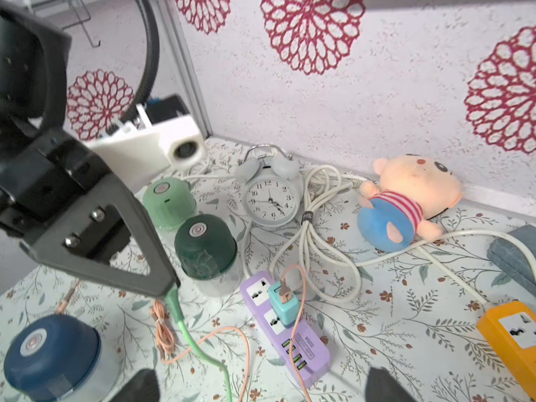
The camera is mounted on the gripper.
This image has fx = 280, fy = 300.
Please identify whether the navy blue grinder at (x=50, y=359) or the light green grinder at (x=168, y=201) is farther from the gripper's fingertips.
The light green grinder
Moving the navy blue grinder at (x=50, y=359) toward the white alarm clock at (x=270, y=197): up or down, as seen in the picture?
Up
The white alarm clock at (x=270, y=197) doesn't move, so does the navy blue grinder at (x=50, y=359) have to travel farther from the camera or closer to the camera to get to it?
Farther
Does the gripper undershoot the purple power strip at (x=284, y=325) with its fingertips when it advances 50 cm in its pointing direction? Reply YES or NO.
NO
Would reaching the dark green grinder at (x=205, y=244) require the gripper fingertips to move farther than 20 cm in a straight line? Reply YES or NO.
YES
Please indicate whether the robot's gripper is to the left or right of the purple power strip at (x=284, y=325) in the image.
Left
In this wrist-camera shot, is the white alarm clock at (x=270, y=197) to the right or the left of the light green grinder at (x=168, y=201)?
Right
